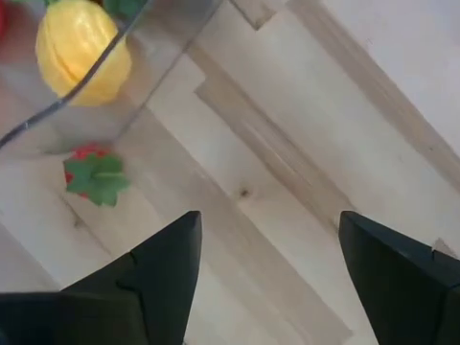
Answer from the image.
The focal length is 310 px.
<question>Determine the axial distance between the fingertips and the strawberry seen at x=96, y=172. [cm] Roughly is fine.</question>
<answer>8 centimeters</answer>
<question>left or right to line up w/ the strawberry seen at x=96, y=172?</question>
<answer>Left</answer>
